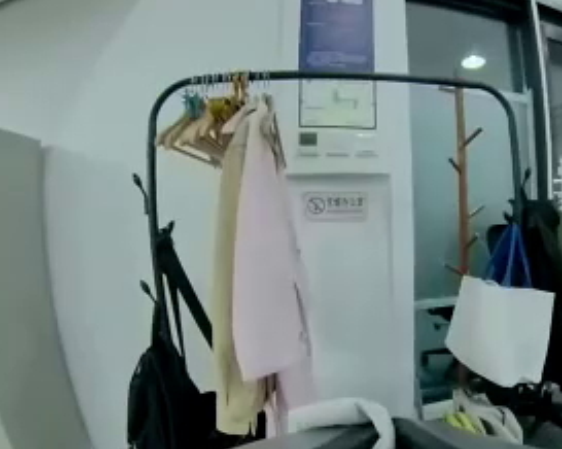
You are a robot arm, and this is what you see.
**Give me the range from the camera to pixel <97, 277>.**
about 128.1 cm

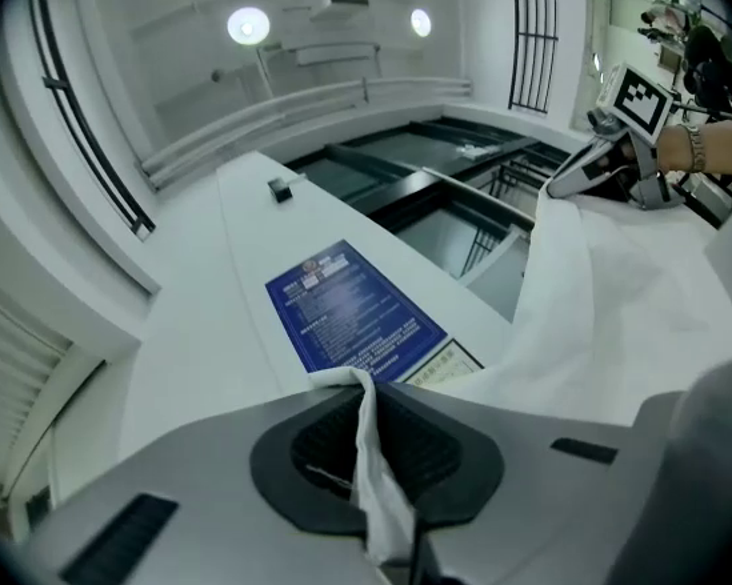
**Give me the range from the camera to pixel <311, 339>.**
about 47.3 cm

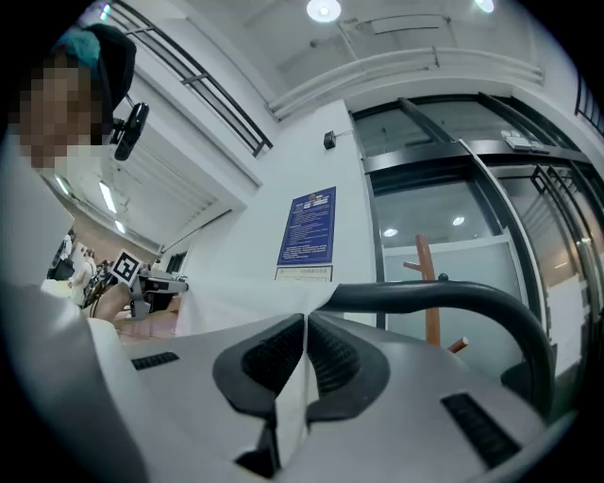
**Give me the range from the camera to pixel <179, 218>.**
about 217.5 cm

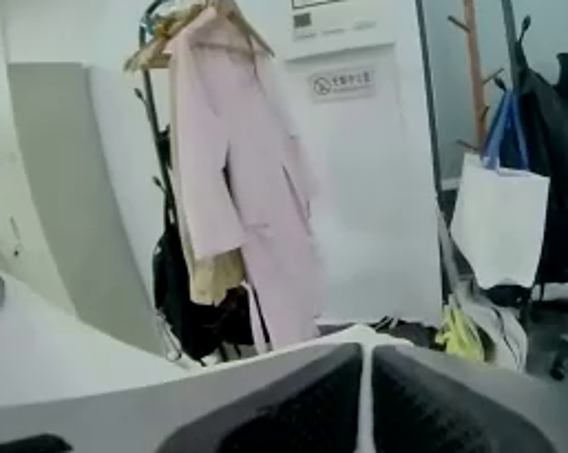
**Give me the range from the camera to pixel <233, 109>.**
about 80.3 cm

